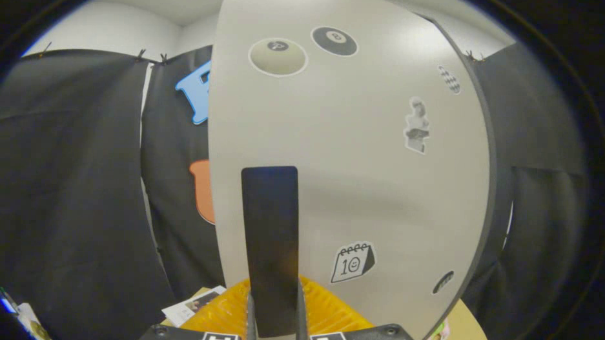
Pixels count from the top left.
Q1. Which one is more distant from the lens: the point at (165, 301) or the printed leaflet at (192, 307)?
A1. That's the point at (165, 301).

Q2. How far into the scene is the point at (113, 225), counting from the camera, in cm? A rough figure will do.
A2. It's roughly 61 cm from the lens.

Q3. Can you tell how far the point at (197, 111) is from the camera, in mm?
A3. 871 mm from the camera.

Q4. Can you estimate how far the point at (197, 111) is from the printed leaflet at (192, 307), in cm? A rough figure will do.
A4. Best guess: 92 cm.

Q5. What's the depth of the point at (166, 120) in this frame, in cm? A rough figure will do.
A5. Roughly 86 cm.

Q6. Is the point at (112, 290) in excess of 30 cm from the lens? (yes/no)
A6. yes

